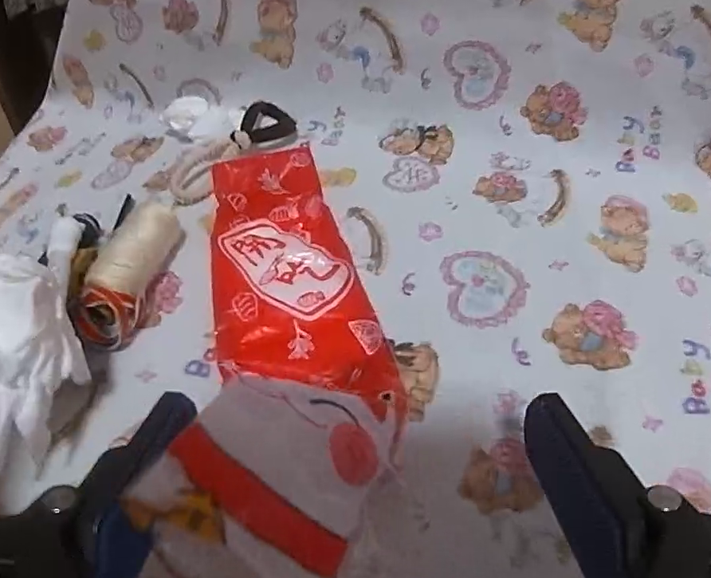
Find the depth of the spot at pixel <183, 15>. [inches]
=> about 9.3 inches
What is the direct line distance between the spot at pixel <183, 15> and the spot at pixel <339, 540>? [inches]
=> about 10.6 inches
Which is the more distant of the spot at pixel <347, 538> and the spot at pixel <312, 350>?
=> the spot at pixel <312, 350>
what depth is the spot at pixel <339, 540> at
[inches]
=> about 4.6 inches
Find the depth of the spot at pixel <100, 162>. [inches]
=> about 10.3 inches
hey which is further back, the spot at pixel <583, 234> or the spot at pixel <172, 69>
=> the spot at pixel <172, 69>
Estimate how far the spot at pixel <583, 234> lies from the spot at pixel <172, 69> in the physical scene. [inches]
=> about 9.8 inches
